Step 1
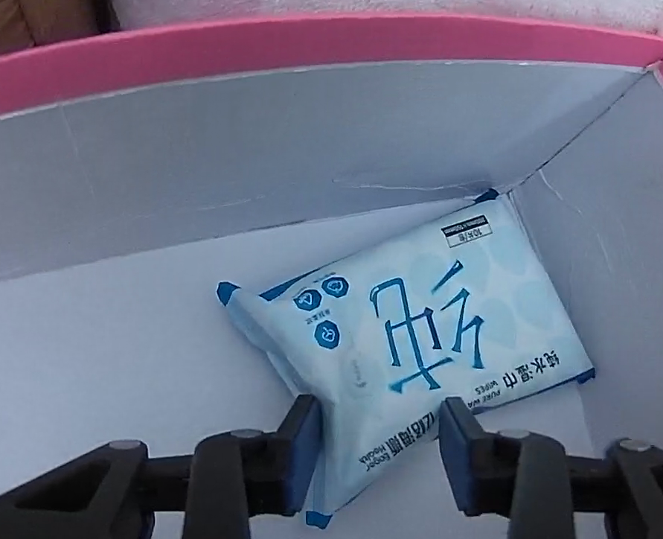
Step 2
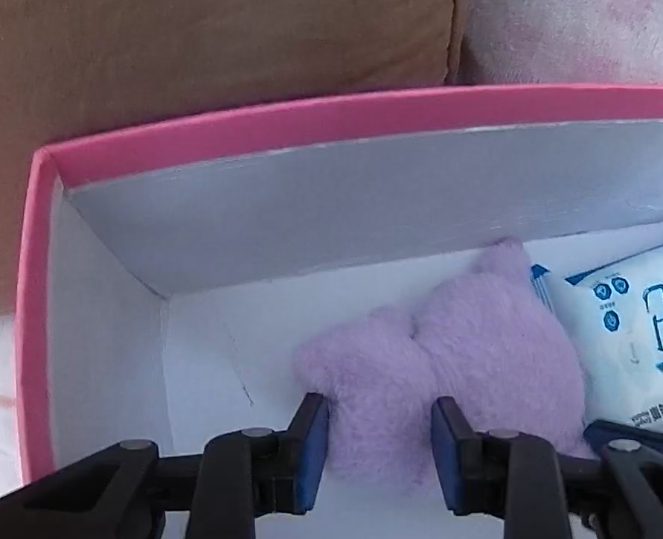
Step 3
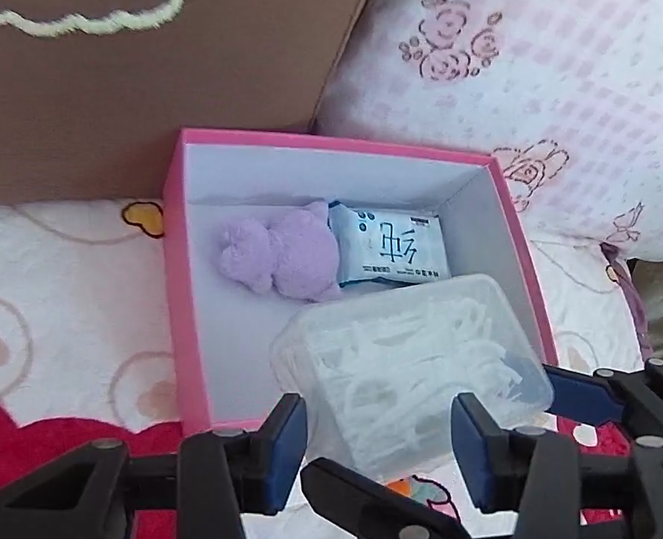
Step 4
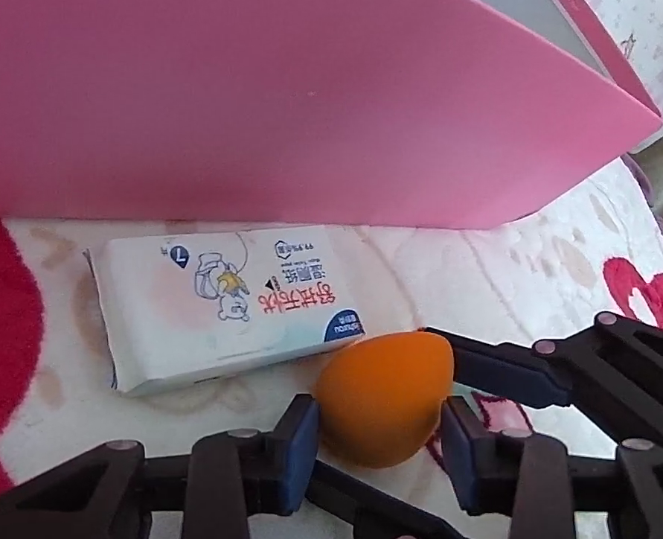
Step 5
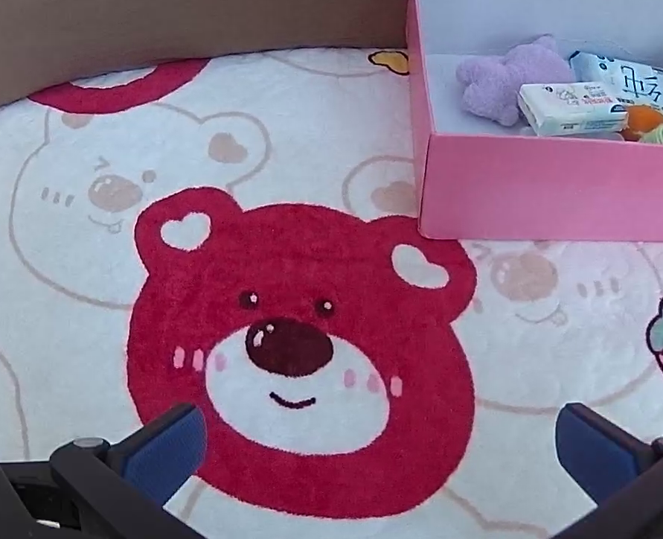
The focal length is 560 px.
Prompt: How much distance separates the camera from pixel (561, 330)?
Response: The camera depth at pixel (561, 330) is 34.4 centimeters.

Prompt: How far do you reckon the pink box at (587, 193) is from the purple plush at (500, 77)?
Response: The pink box at (587, 193) and the purple plush at (500, 77) sit about 13.6 centimeters from each other.

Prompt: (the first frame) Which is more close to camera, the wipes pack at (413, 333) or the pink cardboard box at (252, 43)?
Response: Of the two, the wipes pack at (413, 333) and the pink cardboard box at (252, 43), the one nearest the camera is the pink cardboard box.

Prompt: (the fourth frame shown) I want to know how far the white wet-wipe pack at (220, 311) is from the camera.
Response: The white wet-wipe pack at (220, 311) lies at roughly 15.3 centimeters from the camera.

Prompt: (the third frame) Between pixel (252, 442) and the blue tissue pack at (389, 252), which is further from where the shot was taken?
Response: Of the blue tissue pack at (389, 252) and pixel (252, 442), the more remote from the camera is the blue tissue pack at (389, 252).

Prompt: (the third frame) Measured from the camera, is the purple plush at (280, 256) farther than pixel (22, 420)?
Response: Yes.

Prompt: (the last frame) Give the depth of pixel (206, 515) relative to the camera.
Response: Pixel (206, 515) is at a depth of 29.1 centimeters.

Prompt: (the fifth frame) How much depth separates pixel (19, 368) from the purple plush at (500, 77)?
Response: Seen from the camera, the purple plush at (500, 77) lies further off than pixel (19, 368) by about 6.3 centimeters.

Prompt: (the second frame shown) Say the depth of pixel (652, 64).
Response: The estimated depth of pixel (652, 64) from the camera is 14.6 centimeters.

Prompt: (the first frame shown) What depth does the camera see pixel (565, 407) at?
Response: The estimated depth of pixel (565, 407) from the camera is 19.1 centimeters.

